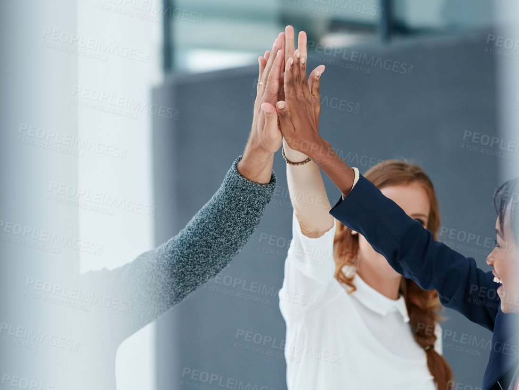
1. In this picture, how far from the camera is the grey knit sweater sleeve located at [183, 255]?
Around 1.32 m.
2. Can you tell me whether the navy blue blazer sleeve located at [419, 253] or point [371, 274] is closer to the camera?
The navy blue blazer sleeve located at [419, 253].
3. What's the distance from my viewpoint to point [26, 104]?
Around 1.17 m.
4. What's the length of the vector from the grey knit sweater sleeve located at [183, 255] to the navy blue blazer sleeve located at [419, 253]?
Around 0.38 m.
5. How much distance separates the camera from point [23, 84]?
Around 1.18 m.
6. Now find how far point [371, 274] is from point [26, 104].
Around 0.80 m.
7. How far away does point [48, 243] sit from the point where this was shot?
Around 1.19 m.
